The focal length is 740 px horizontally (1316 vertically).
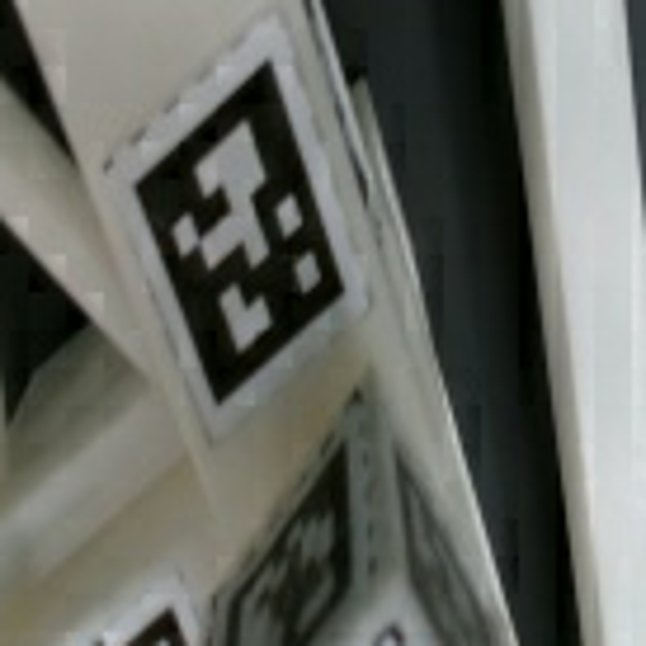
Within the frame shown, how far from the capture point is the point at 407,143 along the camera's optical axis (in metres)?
0.197

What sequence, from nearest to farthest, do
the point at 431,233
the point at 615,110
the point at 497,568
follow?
the point at 615,110 → the point at 431,233 → the point at 497,568

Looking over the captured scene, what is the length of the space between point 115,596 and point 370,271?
0.154 ft

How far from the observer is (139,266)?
0.100 m

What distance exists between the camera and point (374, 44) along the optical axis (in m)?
0.191

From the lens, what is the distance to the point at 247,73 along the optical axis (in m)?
0.095

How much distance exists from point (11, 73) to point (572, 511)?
0.164m

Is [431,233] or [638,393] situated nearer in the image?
[638,393]

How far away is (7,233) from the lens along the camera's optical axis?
0.662 ft

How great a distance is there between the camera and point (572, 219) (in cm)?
17.1

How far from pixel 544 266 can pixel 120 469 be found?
4.68 inches

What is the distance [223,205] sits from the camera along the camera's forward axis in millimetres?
99

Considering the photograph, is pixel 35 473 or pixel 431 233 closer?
pixel 35 473

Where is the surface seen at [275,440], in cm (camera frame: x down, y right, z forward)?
(0.9, -0.7, 10.5)

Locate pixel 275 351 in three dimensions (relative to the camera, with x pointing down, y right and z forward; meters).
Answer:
(0.002, -0.006, 0.103)

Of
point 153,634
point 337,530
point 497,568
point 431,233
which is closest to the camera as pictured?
point 337,530

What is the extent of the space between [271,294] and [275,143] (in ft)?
0.039

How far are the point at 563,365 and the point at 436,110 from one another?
50 mm

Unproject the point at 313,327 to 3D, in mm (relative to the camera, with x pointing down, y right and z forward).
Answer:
(0, -1, 102)

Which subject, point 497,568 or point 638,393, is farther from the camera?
point 497,568

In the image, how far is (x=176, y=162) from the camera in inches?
3.83

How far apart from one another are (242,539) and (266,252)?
0.025 m

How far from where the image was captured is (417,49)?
0.192 metres
